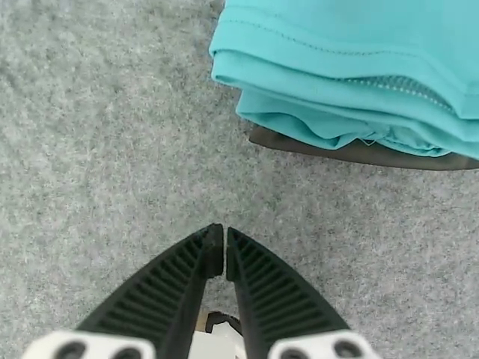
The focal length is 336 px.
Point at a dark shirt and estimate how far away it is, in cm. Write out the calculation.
Position in the image: (338, 152)
Edges: (362, 163), (365, 143)
Span in the image = √((365 − 362)² + (163 − 143)²) = 20 px
Real span ≈ 1.1 cm
Depth = focal length × real span ÷ span in the image = 336 × 1.1 ÷ 20 = 18.5 cm
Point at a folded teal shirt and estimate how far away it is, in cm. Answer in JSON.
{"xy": [359, 75], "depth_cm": 13.3}
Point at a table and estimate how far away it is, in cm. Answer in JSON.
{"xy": [90, 149], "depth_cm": 19.7}
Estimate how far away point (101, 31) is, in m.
0.185
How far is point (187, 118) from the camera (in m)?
0.196
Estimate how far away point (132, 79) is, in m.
0.191
